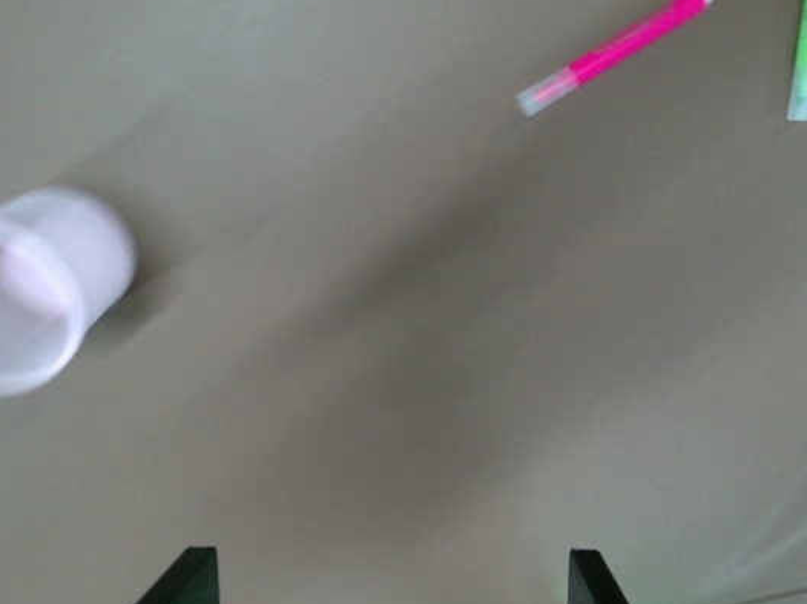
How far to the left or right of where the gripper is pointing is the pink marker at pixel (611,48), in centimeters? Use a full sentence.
The TCP must translate sideways to align with the pink marker at pixel (611,48), by 12 cm right.

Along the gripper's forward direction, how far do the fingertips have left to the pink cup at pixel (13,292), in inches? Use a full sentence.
Projected onto the approach axis, the distance from the fingertips to the pink cup at pixel (13,292) comes to 8 in.

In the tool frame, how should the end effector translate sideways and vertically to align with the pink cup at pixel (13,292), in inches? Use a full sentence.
The alignment correction needed for the pink cup at pixel (13,292) in the end effector's frame is 10 in left and 3 in up.

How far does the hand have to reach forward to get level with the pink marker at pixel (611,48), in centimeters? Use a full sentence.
For the fingertips to be even with the pink marker at pixel (611,48), the arm must advance 23 cm.

